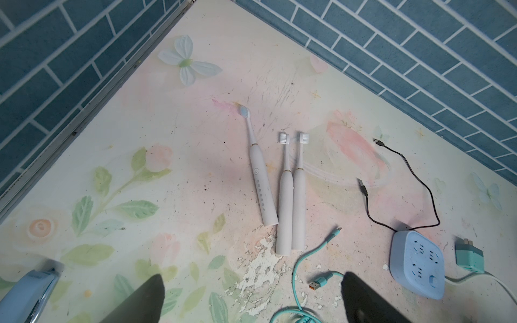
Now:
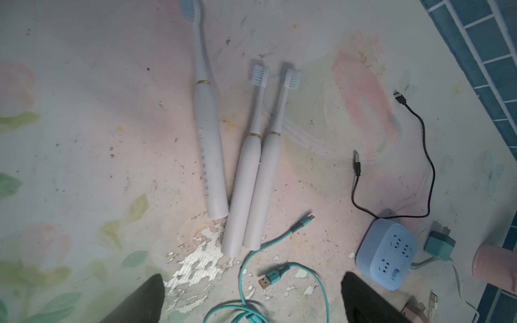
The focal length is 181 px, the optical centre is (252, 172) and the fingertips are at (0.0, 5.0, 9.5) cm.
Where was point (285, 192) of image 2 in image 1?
[314, 211]
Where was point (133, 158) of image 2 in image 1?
[217, 191]
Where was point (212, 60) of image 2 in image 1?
[256, 134]
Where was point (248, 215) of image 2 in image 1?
[292, 223]
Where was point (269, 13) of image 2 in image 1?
[283, 109]
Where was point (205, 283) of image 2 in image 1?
[266, 287]
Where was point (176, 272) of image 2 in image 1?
[245, 275]
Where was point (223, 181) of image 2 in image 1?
[272, 200]
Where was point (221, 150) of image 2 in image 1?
[268, 181]
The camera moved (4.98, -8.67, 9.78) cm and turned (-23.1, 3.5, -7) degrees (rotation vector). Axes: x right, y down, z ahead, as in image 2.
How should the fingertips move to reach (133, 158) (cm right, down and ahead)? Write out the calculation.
Same point in image 1: (217, 191)
Lens distortion: small
Corrected for the turn = (217, 191) rotated by (23.1, -3.5, 7) degrees = (206, 111)
Parallax in x = 206 - 133 = 73 px
Pixels from centre = 206 - 252 = -46 px
Depth = (focal length · move right - pixels from centre · move ahead) / parallax = (181 · 4.98 - (-46) · 9.78) / 73 = (901.38 - (-449.88)) / 73 = 1351.26 / 73 = 18.5 cm
Right of the camera = (x - centre x) · depth / focal length = (133 - 252) · 18.5 / 181 = -12.2 cm
Down from the camera = (y - centre y) · depth / focal length = (158 - 172) · 18.5 / 181 = -1.4 cm
Offset = (right, down, depth) - fingertips = (-12.2, -1.4, 18.5) - (0.0, 5.0, 9.5) = (-12.2, -6.4, 9.0) cm
If I closed now, would that point be between the fingertips? no
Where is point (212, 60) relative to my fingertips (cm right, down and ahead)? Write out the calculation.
Same point in image 1: (256, 134)
Lens distortion: small
Corrected for the turn = (256, 134) rotated by (23.1, -3.5, 7) degrees = (255, 46)
Parallax in x = 255 - 212 = 43 px
Pixels from centre = 255 - 252 = 3 px
Depth = (focal length · move right - pixels from centre · move ahead) / parallax = (181 · 4.98 - 3 · 9.78) / 43 = (901.38 - 29.34) / 43 = 872.04 / 43 = 20.3 cm
Right of the camera ≈ -4.5 cm
Down from the camera ≈ -11.8 cm
Offset = (right, down, depth) - fingertips = (-4.5, -11.8, 20.3) - (0.0, 5.0, 9.5) = (-4.5, -16.8, 10.8) cm
If I closed now, would that point be between the fingertips? no
